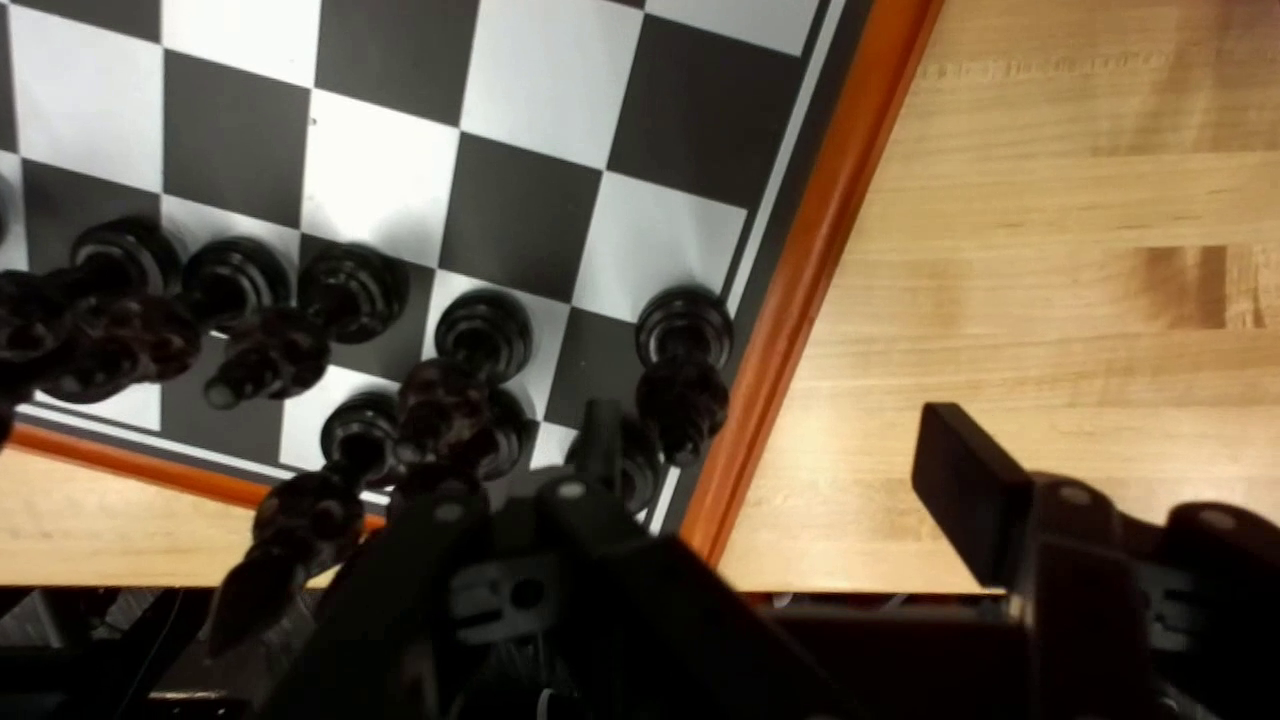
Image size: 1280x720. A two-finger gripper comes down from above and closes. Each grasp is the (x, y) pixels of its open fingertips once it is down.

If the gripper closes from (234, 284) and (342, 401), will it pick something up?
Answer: Yes

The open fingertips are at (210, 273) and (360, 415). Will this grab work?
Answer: Yes

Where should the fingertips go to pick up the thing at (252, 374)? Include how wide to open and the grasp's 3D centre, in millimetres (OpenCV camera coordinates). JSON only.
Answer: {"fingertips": [[232, 267], [356, 407]], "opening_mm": 43, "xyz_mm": [-84, -5, 178]}

